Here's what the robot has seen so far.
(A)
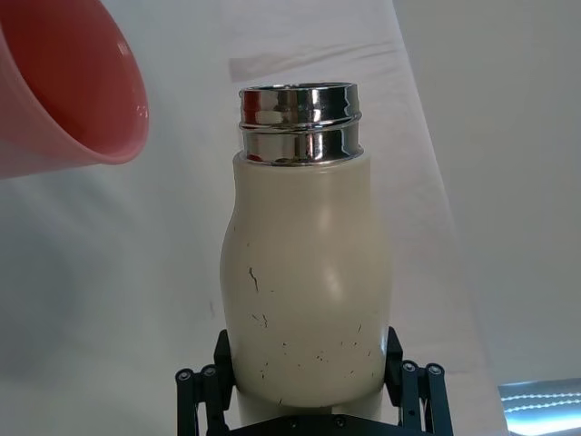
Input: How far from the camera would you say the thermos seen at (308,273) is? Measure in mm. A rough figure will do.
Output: 119 mm
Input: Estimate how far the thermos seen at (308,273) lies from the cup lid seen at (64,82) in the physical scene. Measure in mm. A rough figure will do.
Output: 134 mm
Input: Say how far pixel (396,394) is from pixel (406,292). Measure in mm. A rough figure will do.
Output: 401 mm
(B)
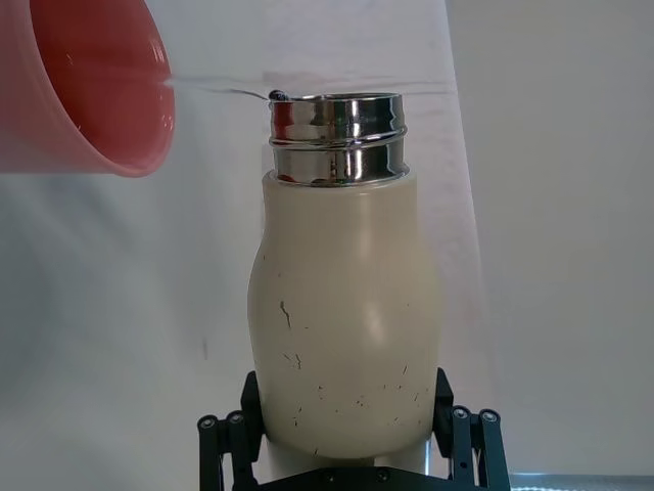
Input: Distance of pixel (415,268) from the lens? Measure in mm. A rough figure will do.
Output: 127 mm
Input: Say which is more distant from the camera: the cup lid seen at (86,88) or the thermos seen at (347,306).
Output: the cup lid
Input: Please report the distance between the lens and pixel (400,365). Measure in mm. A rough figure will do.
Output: 129 mm
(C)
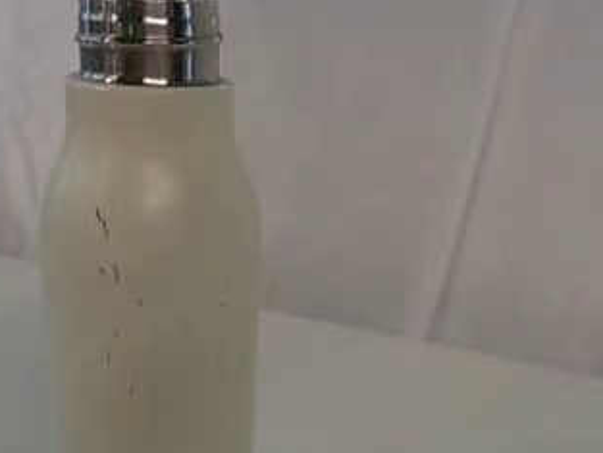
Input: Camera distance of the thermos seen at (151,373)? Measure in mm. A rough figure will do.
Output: 201 mm
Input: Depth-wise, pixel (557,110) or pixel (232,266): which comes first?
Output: pixel (232,266)
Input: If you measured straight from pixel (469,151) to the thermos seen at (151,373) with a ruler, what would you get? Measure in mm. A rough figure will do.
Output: 384 mm
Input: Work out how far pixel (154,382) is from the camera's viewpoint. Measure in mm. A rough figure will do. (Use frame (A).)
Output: 249 mm
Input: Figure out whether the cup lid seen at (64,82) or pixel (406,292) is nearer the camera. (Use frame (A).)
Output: the cup lid seen at (64,82)
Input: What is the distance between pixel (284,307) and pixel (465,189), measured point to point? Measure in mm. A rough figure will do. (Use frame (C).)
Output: 177 mm
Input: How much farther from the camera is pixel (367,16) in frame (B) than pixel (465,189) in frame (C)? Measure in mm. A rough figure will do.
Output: 142 mm
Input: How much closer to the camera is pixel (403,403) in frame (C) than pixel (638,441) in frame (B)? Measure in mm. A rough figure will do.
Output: 201 mm
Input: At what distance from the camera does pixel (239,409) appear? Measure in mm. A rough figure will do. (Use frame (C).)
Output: 229 mm
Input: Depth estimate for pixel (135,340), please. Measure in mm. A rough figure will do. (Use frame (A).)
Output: 239 mm
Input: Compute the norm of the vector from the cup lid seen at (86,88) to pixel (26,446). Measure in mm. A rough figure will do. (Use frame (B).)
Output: 153 mm
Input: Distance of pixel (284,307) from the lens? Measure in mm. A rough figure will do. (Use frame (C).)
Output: 622 mm
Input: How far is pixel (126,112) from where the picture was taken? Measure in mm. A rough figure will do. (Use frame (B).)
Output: 150 mm
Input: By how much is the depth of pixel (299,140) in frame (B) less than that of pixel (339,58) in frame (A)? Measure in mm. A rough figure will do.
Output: 522 mm
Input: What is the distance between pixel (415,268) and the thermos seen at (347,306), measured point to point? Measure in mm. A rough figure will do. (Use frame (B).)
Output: 26 mm
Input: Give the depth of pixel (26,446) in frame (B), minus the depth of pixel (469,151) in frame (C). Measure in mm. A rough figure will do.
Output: -366 mm
